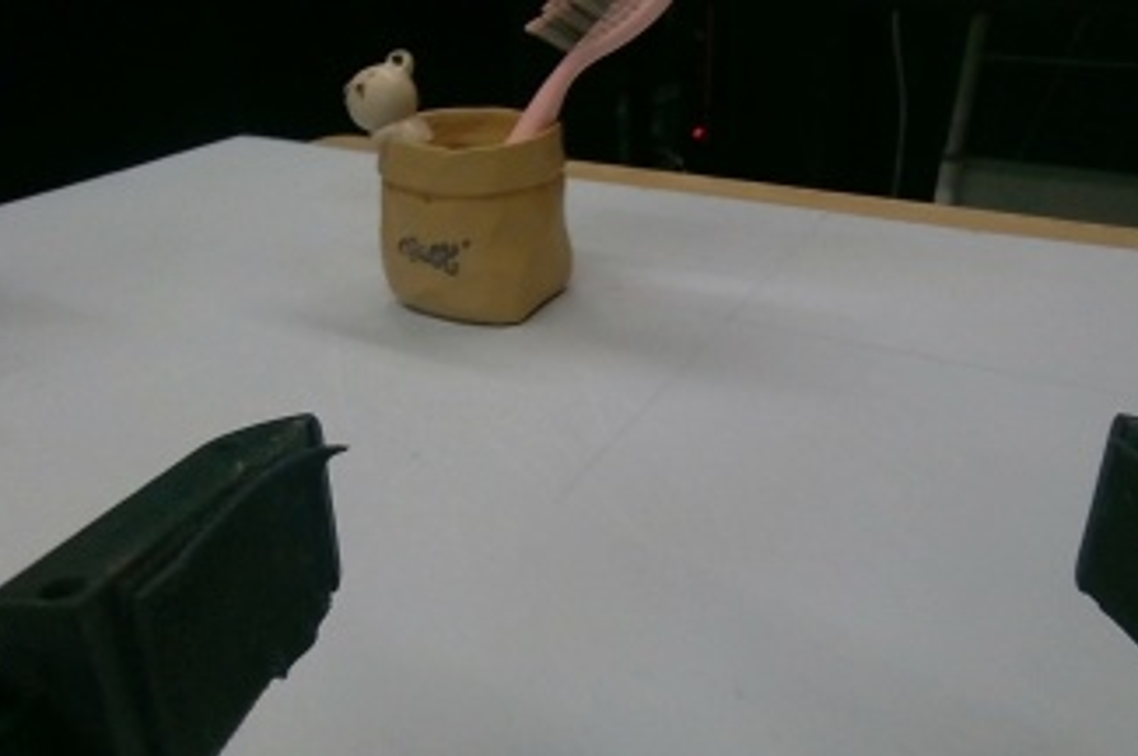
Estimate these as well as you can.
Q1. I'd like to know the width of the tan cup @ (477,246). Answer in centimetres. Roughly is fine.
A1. About 8 centimetres

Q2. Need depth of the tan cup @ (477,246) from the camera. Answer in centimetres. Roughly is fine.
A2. About 31 centimetres

